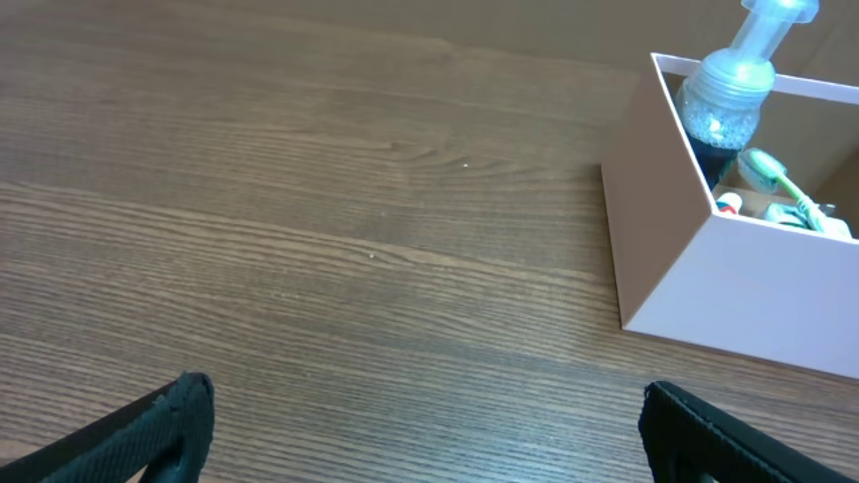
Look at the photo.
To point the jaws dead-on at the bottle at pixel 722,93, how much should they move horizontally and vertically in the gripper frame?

Right 174 millimetres and up 39 millimetres

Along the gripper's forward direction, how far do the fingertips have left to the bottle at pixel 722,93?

200 millimetres

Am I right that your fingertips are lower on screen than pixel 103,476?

No

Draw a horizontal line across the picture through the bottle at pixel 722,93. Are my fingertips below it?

Yes

